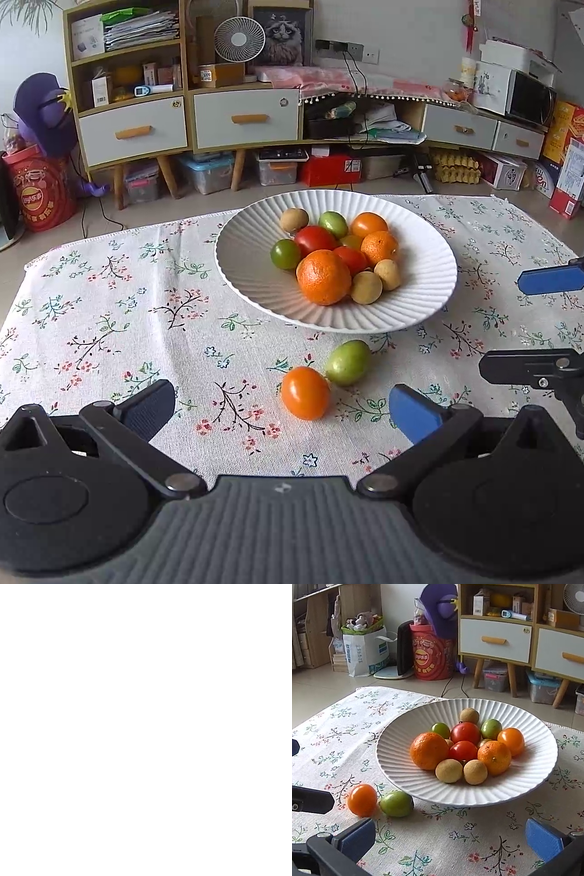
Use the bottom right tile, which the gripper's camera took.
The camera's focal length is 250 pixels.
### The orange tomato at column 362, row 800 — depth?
Roughly 23.7 centimetres

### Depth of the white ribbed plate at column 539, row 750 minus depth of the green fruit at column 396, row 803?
Roughly 3.5 centimetres

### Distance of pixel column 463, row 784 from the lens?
Roughly 24.7 centimetres

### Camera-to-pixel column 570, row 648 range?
Roughly 92.4 centimetres

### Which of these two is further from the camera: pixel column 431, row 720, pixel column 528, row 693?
Pixel column 528, row 693

